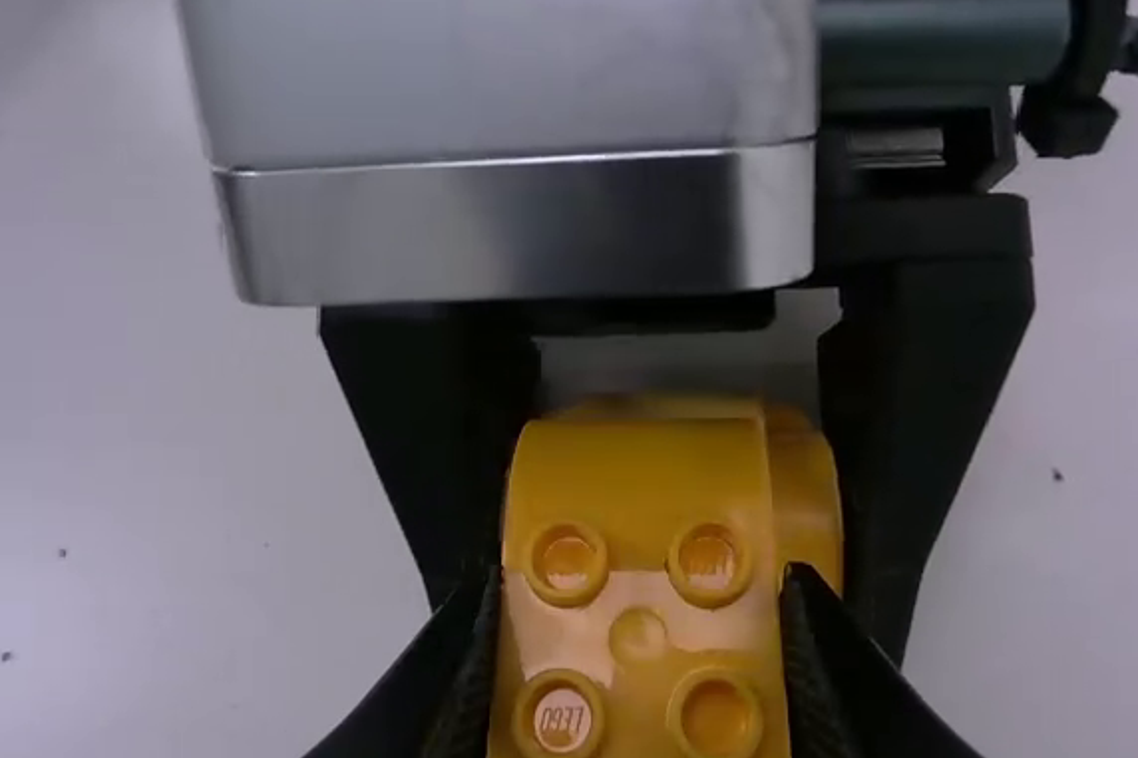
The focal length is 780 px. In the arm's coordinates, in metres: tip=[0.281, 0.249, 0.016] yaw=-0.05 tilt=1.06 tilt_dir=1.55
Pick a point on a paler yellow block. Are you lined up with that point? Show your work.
Paler yellow block: pixel (661, 512)
Where the gripper would land if it went straight down: (662, 694)
Offset right in the image: about 0.003 m
Offset up in the image: about 0.009 m
Image right, in the arm's axes = (cos(yaw), sin(yaw)) = (cos(-0.05), sin(-0.05)) = (0.999, -0.050)
Image up, in the arm's axes = (-sin(yaw), cos(yaw)) = (0.050, 0.999)
Move = offset right * image right + offset up * image up = 0.003 * (0.999, -0.050) + 0.009 * (0.050, 0.999) = (0.003, 0.009) m
Goal = tip + move = (0.281, 0.249) + (0.003, 0.009) = (0.284, 0.258) m
Length of the move = sqrt(0.003^2 + 0.009^2) = 0.009 m
Lined up (within 0.02 m)? 0.009 < 0.02, so yes
